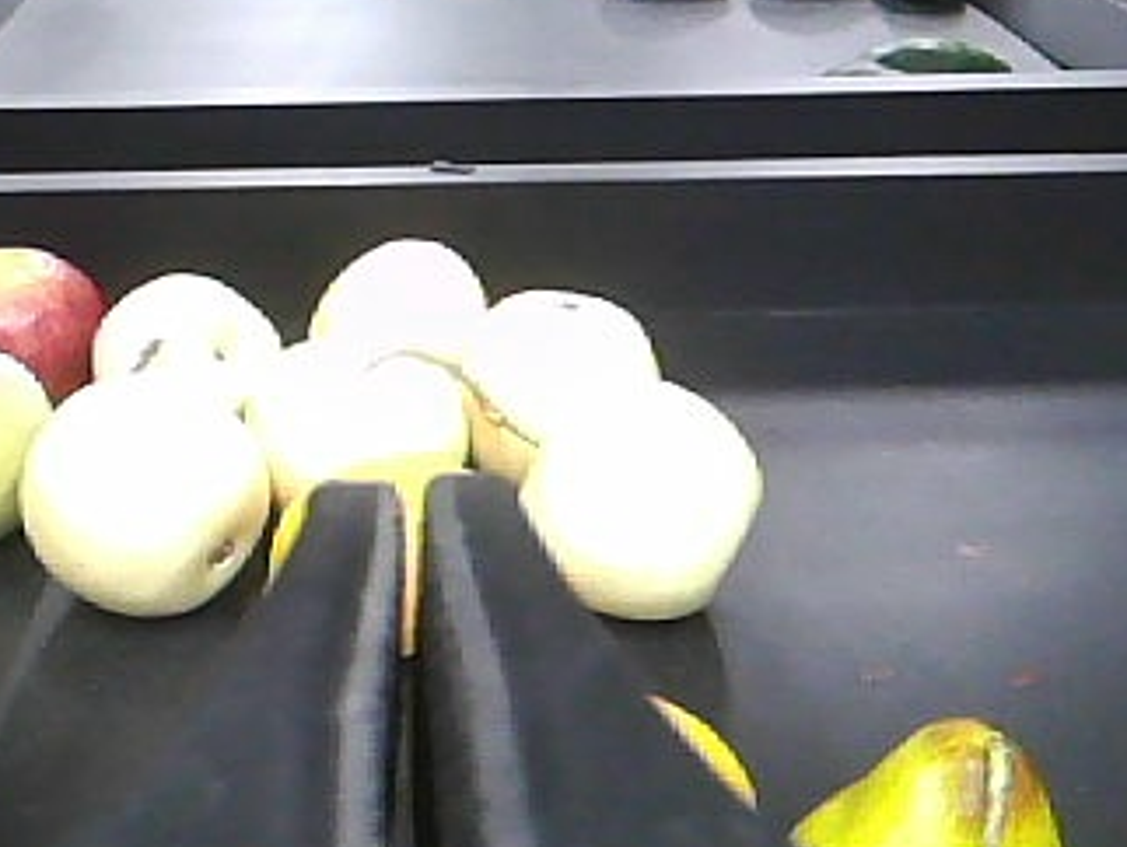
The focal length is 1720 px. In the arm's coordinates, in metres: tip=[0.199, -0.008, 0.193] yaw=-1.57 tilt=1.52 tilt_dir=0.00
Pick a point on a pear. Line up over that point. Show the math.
Pear: at (946, 831)
Going straight down, the gripper lands: below the image
Gap right in the image ≈ 0.135 m
Gap up in the image ≈ 0.206 m
Image right, in the arm's axes = (cos(yaw), sin(yaw)) = (cos(-1.57), sin(-1.57)) = (0.001, -1.000)
Image up, in the arm's axes = (-sin(yaw), cos(yaw)) = (1.000, 0.001)
Move = gap right · image right + gap up · image up = 0.135 · (0.001, -1.000) + 0.206 · (1.000, 0.001) = (0.206, -0.135) m
New position = tip + move = (0.199, -0.008) + (0.206, -0.135) = (0.405, -0.143) m
Length of the move = √(0.206² + (-0.135)²) = 0.246 m
Lined up already (within 0.02 m)? 0.246 ≥ 0.02, so no
